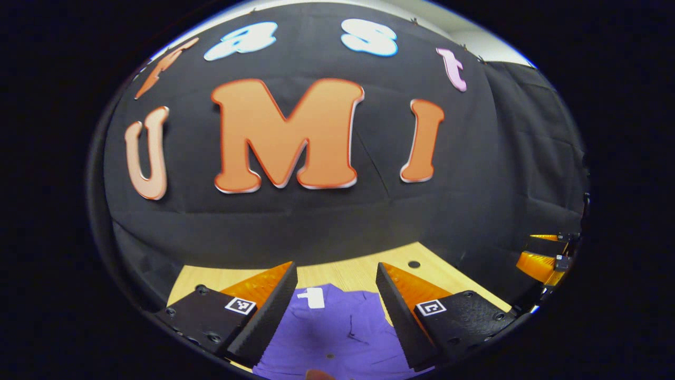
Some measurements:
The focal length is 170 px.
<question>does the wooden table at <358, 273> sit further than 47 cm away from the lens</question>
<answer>Yes</answer>
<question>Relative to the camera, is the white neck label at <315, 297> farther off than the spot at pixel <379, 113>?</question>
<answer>Yes</answer>
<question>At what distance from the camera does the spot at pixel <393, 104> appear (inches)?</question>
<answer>16.0 in</answer>
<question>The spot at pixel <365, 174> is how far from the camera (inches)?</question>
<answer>19.0 in</answer>
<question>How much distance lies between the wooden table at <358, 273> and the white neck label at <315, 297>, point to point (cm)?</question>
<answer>22.7 cm</answer>
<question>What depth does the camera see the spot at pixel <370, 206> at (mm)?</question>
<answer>542 mm</answer>
